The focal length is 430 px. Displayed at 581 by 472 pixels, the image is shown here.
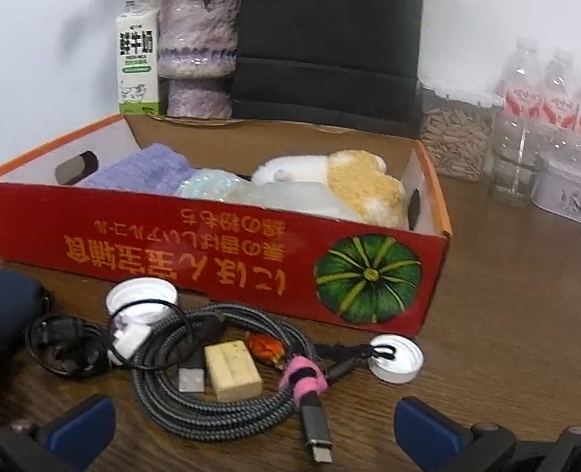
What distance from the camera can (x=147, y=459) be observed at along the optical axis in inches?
6.24

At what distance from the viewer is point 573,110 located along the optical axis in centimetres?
51.4

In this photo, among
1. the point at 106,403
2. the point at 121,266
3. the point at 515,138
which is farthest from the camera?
the point at 515,138

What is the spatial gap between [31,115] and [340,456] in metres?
1.033

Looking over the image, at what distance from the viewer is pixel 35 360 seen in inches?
7.77

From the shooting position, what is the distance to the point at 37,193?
0.818 ft

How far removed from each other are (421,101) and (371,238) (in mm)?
388

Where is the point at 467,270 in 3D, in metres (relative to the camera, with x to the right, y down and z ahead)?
(0.147, 0.025, 0.333)

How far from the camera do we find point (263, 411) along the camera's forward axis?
17.7cm

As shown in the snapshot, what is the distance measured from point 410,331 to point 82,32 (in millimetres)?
860

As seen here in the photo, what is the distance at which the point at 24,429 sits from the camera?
7.5cm

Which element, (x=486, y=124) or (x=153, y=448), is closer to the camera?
(x=153, y=448)

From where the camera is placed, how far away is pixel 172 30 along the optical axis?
57.3 centimetres

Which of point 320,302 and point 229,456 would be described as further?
point 320,302

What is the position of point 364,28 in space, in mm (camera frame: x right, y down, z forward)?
(100, -274, 512)

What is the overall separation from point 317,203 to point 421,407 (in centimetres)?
20.1

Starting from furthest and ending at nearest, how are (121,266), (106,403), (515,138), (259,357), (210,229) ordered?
(515,138) > (121,266) > (210,229) > (259,357) > (106,403)

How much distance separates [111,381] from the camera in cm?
19.6

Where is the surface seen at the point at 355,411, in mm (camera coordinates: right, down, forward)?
(33, 84, 195)

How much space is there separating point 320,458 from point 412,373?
7.8cm

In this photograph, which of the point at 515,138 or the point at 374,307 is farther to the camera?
the point at 515,138

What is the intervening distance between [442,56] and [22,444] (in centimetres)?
68.2

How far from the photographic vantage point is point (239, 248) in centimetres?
23.9
